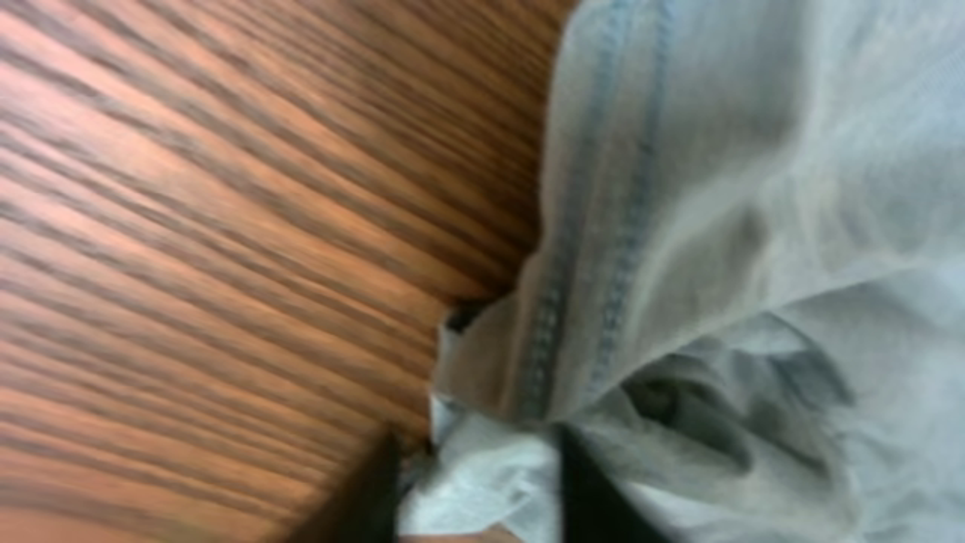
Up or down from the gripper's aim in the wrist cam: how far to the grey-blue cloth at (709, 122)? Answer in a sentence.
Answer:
Move 6.1 cm up.
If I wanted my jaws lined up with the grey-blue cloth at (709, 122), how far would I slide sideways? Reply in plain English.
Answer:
3.2 cm right to line up with the grey-blue cloth at (709, 122).
